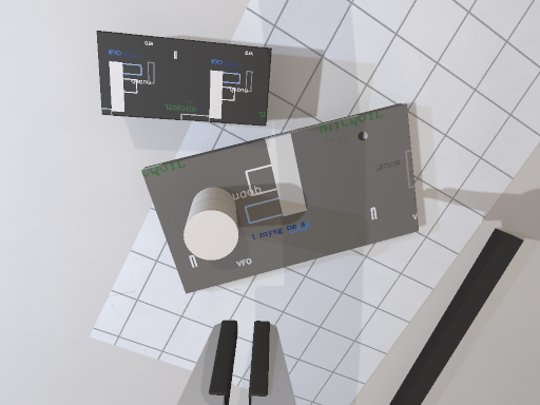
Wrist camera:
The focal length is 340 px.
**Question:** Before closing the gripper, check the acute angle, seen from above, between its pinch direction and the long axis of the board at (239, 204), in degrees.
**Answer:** 14

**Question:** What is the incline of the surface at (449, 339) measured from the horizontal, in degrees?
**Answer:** 0

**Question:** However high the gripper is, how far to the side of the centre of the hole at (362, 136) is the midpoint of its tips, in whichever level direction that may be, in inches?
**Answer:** 4.3

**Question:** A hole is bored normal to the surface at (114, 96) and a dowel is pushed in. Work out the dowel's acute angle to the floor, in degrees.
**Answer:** 90

